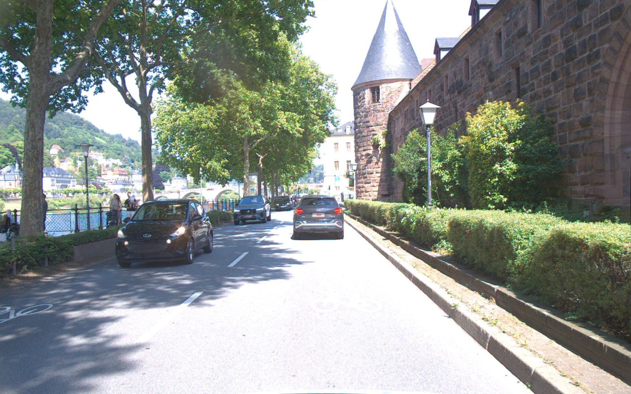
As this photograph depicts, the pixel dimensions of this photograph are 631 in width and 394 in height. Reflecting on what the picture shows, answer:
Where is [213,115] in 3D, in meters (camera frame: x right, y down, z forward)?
(-9.19, -6.48, 45.68)

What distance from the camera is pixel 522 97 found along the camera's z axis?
20.6m

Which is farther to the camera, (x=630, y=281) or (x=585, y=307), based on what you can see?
(x=585, y=307)

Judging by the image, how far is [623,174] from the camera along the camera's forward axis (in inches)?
579

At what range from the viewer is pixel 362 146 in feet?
172

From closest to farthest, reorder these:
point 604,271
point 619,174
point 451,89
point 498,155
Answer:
point 604,271 → point 619,174 → point 498,155 → point 451,89

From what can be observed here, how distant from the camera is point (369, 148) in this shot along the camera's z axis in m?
51.6

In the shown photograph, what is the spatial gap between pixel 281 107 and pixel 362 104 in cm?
794

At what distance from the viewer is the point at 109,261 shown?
539 inches

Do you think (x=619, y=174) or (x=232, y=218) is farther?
(x=232, y=218)

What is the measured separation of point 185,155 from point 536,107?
36.6 m

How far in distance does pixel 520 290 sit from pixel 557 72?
13.5 metres

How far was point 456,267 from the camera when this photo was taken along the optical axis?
8.66 meters

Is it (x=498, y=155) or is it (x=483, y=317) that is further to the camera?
(x=498, y=155)

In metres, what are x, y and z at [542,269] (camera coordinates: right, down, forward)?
(2.48, 0.81, 5.94)

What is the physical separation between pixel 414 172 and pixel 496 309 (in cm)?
2740

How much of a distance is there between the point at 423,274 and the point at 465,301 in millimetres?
2362

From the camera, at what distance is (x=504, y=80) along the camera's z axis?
72.8 feet

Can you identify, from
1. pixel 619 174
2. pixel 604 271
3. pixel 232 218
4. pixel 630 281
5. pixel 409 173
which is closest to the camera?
pixel 630 281

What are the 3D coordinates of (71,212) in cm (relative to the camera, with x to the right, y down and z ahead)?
(-1061, 77, 2259)

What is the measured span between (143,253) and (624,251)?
1034 centimetres

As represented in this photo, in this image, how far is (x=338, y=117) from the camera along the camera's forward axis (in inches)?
2204

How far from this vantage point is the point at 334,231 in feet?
58.7
